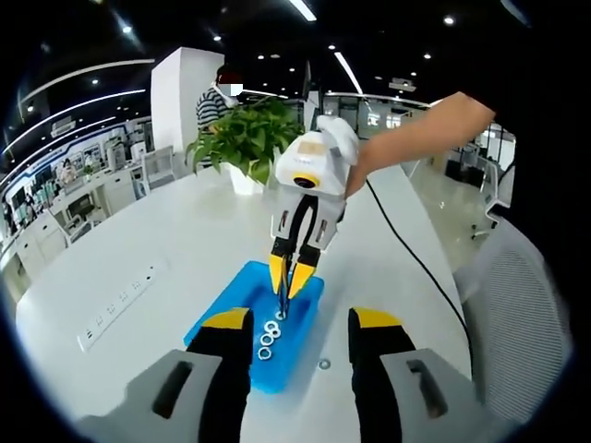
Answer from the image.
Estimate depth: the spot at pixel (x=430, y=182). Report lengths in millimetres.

3373 mm.

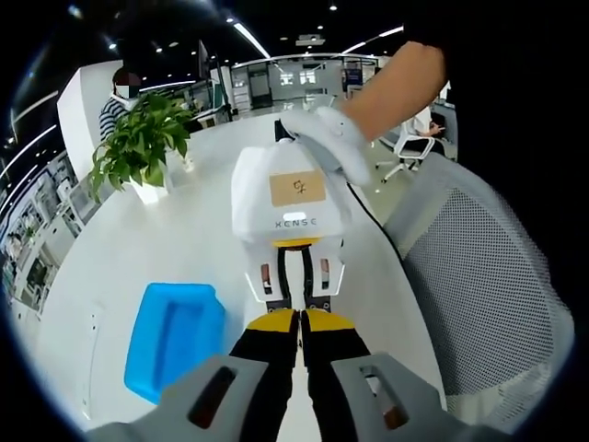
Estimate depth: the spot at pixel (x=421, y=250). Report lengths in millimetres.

255 mm.

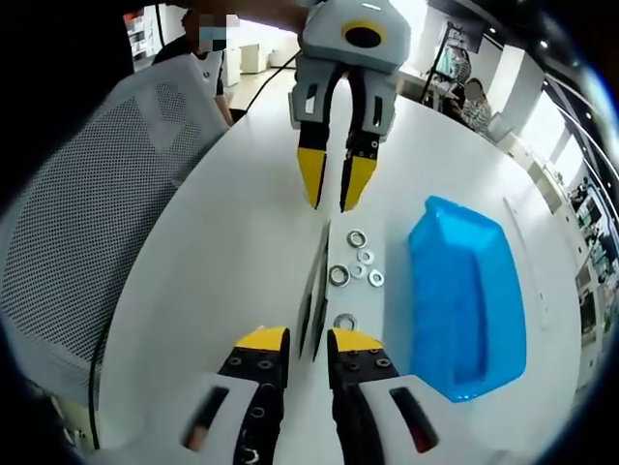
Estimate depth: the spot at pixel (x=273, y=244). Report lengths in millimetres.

175 mm.

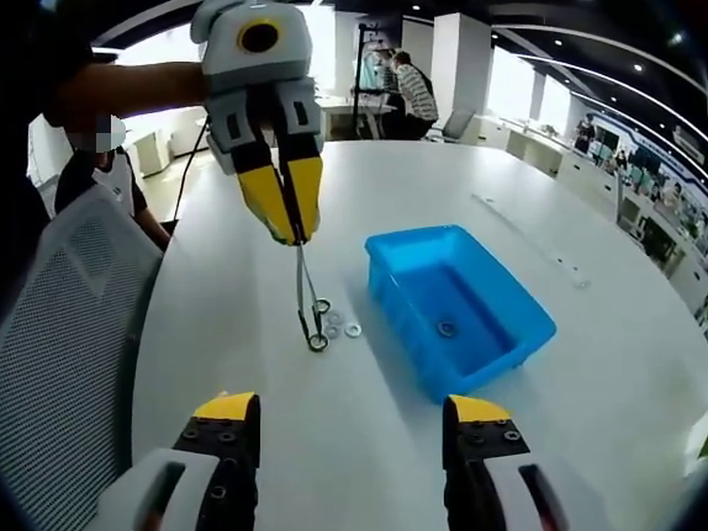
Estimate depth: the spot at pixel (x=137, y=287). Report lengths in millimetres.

257 mm.

